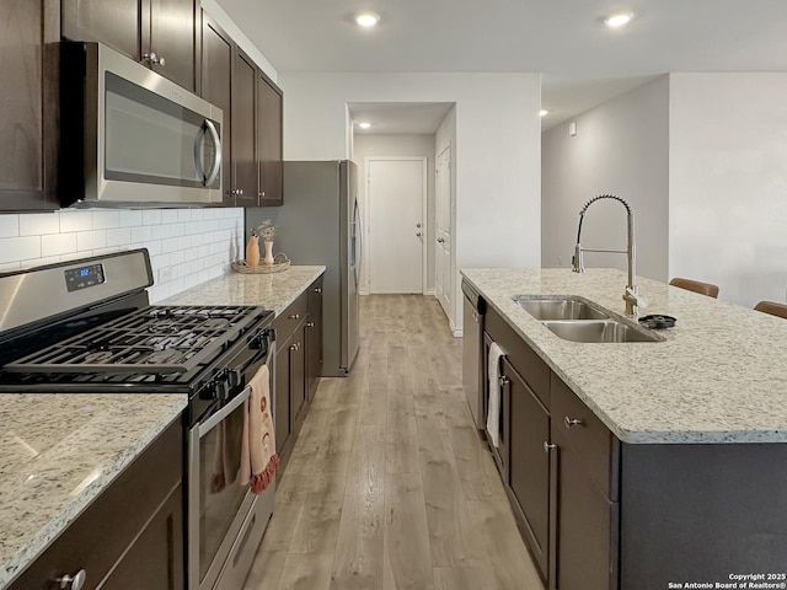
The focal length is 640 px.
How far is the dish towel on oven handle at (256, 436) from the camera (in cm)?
196.6
